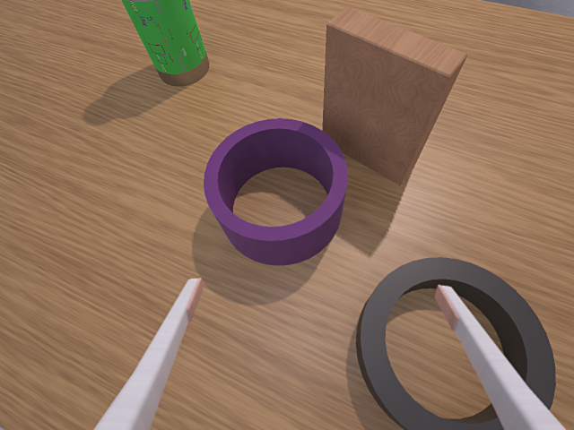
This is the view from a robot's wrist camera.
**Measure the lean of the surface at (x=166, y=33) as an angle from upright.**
0°

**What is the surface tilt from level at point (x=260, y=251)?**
90°

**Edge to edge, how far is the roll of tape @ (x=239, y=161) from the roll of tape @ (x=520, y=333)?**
0.05 metres

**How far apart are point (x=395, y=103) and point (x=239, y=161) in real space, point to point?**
0.11 metres

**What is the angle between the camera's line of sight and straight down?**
27°

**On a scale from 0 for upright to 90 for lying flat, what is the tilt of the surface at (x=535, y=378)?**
90°

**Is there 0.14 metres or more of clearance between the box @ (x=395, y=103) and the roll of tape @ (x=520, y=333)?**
nope

